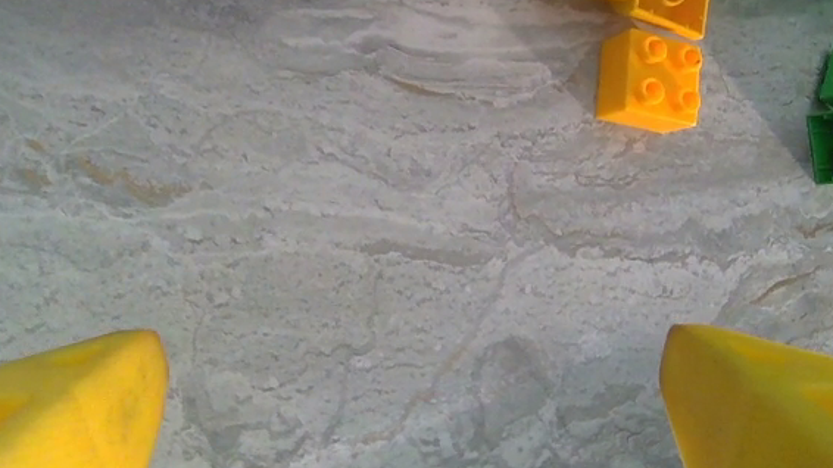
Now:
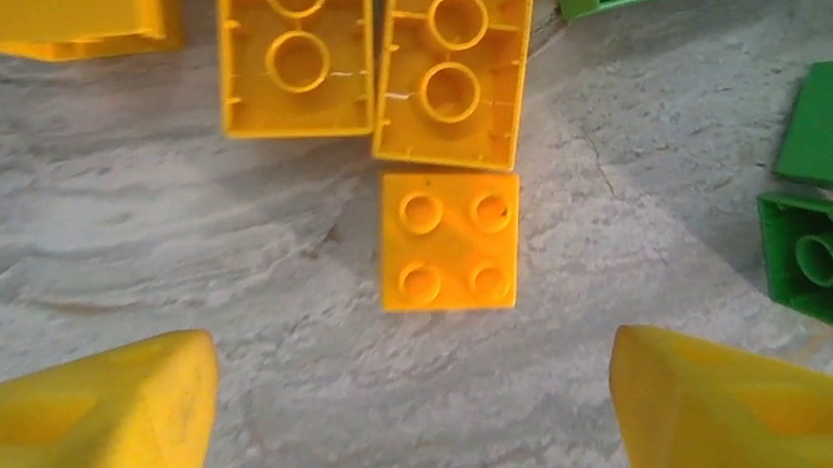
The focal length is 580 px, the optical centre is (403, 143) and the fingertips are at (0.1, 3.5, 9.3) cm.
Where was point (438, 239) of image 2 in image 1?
[660, 70]
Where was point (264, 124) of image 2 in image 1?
out of view
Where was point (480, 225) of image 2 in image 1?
[685, 65]
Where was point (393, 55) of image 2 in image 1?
out of view
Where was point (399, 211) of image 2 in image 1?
[644, 45]
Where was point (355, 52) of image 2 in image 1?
out of view
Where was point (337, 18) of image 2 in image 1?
out of view
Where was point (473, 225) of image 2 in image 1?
[679, 66]
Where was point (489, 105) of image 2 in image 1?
[690, 0]
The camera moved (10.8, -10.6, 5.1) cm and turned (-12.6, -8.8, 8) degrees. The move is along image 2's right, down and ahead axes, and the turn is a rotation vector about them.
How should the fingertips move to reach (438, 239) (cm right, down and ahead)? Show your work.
Same point in image 1: (660, 70)
Lens distortion: small
Without the rotation = (660, 70) rotated by (12.6, 8.8, -8) degrees = (772, -127)
Shift in y = -127 − 239 = -366 px
Pixels from centre = -127 − 143 = -270 px
Depth = (focal length × move down − pixels from centre × move ahead) / shift = (580 × (-10.6) − (-270) × 5.1) / (-366) = (-6148 − (-1377)) / (-366) = -4771 / (-366) = 13.0 cm
Right of the camera = (x − centre x) × depth / focal length = (438 − 403) × 13.0 / 580 = 0.8 cm
Down from the camera = (y − centre y) × depth / focal length = (239 − 143) × 13.0 / 580 = 2.2 cm
Offset = (right, down, depth) − fingertips = (0.8, 2.2, 13.0) − (0.1, 3.5, 9.3) = (0.7, -1.3, 3.7) cm
Is that point where the fingertips would close? no
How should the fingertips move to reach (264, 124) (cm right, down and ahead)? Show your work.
Same point in image 1: out of view, so can't triangulate
Depth ≈ 12.5 cm
Right of the camera = (x − centre x) × depth / focal length = (264 − 403) × 12.5 / 580 = -3.0 cm
Down from the camera = (y − centre y) × depth / focal length = (124 − 143) × 12.5 / 580 = -0.4 cm
Offset = (right, down, depth) − fingertips = (-3.0, -0.4, 12.5) − (0.1, 3.5, 9.3) = (-3.1, -3.9, 3.2) cm
Is that point where the fingertips would close? no
